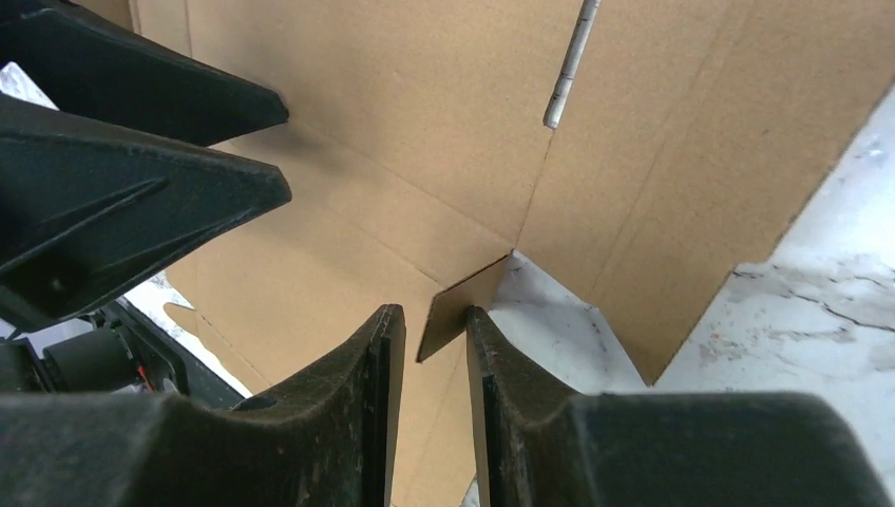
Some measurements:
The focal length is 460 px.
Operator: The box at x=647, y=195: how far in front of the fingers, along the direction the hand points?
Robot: 0.008 m
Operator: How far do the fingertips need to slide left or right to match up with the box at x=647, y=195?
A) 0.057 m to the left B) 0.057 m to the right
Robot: B
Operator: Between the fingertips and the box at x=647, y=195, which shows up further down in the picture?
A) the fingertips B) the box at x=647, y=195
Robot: A
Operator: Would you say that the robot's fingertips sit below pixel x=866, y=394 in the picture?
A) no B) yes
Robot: A
